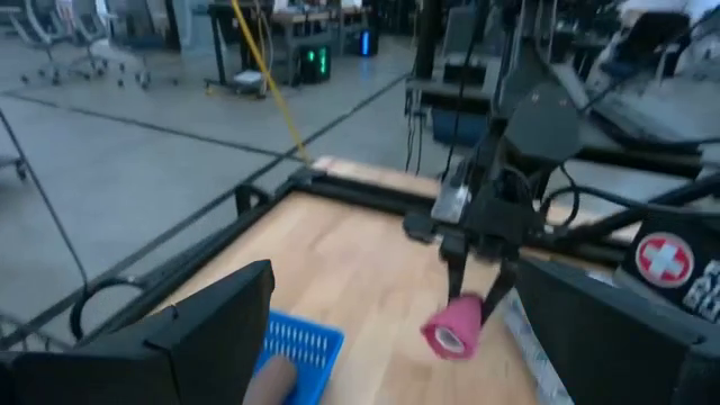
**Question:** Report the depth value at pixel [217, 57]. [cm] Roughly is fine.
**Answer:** 424 centimetres

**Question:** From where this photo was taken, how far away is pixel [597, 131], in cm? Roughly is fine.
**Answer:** 93 centimetres

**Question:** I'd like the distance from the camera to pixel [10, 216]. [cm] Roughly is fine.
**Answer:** 204 centimetres

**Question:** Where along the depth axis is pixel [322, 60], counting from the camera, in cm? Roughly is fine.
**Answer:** 484 centimetres

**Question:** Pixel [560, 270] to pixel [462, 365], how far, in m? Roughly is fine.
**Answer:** 0.36 metres

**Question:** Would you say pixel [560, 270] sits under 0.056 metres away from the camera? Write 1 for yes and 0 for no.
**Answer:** 0

